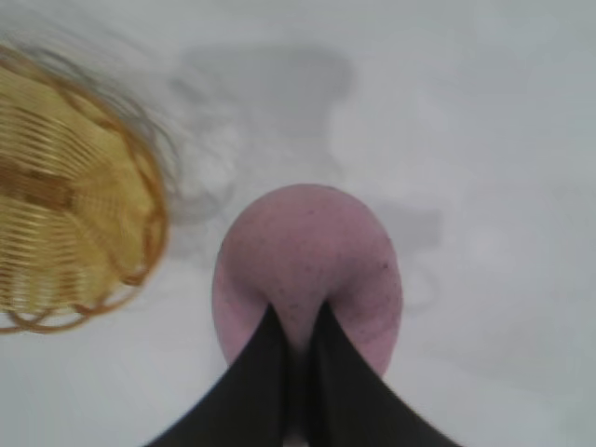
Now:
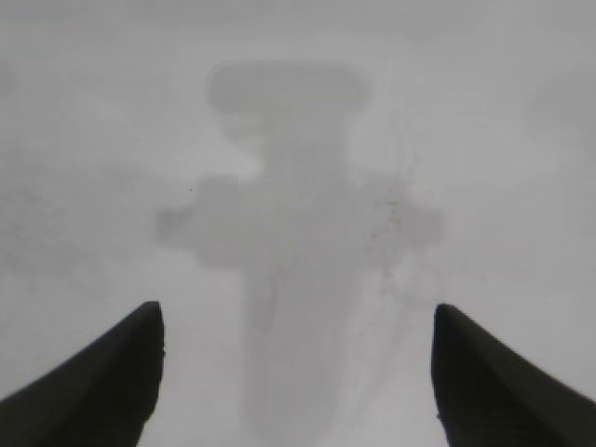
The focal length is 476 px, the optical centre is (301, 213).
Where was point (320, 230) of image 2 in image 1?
[557, 294]
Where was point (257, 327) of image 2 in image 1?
[451, 366]
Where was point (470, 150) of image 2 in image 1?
out of view
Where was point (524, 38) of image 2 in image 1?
out of view
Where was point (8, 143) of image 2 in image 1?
[291, 89]
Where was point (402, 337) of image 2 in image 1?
out of view
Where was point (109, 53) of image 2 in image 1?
[439, 36]
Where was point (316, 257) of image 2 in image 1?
[540, 319]
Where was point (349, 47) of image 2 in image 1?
out of view
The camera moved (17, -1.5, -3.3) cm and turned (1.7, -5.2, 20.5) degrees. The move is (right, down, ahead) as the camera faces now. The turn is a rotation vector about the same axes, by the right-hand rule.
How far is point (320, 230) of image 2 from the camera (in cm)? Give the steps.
Same point in image 1: (557, 294)
Lens distortion: small
With the camera's turn undone = (557, 294) rotated by (-1.7, 5.2, -20.5) degrees = (632, 205)
Shift in x = 632 − 320 = 312 px
Pixels from centre = 632 − 301 = 331 px
Depth = (focal length × move right − pixels from centre × move ahead) / shift = (476 × 17 − 331 × (-3.3)) / 312 = (8092 − (-1092.3)) / 312 = 9184.3 / 312 = 29.4 cm
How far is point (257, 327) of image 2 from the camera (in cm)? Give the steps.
Same point in image 1: (451, 366)
Lens distortion: small
With the camera's turn undone = (451, 366) rotated by (-1.7, 5.2, -20.5) degrees = (550, 314)
Shift in x = 550 − 257 = 293 px
Pixels from centre = 550 − 301 = 249 px
Depth = (focal length × move right − pixels from centre × move ahead) / shift = (476 × 17 − 249 × (-3.3)) / 293 = (8092 − (-821.7)) / 293 = 8913.7 / 293 = 30.4 cm
